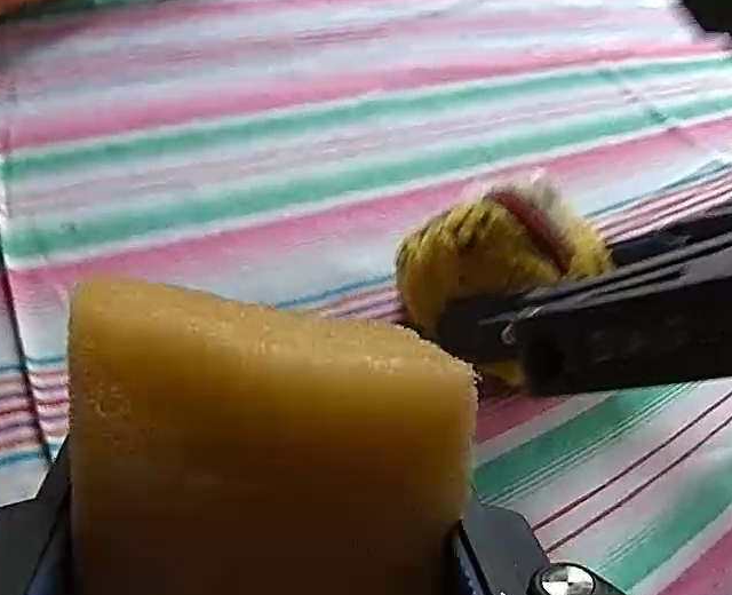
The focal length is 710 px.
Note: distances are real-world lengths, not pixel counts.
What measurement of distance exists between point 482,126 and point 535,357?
0.216 m

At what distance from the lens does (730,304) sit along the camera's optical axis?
0.359ft

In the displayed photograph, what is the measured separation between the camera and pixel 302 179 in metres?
0.276

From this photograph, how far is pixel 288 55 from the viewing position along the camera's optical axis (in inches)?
13.48

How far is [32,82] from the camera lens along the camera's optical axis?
28.7 cm

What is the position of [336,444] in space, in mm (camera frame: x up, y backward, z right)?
(-19, -90, -4)

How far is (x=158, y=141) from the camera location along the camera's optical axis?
0.275 m

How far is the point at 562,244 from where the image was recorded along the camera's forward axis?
0.573 feet

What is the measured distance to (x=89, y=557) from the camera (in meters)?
0.086

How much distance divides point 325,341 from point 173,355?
0.072ft

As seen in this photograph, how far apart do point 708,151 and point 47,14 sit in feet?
1.251

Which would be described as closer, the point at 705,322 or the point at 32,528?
the point at 32,528

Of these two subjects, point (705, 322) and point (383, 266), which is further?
point (383, 266)

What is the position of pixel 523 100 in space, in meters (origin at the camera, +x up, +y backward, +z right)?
(0.103, -0.358, 0.086)

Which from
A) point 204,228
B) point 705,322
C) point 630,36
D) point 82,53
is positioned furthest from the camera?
point 630,36

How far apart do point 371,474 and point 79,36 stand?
315mm

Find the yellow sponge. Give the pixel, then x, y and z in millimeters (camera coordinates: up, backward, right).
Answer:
[264, 513], at (-28, -89, -13)

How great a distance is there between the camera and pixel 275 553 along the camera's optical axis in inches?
3.53
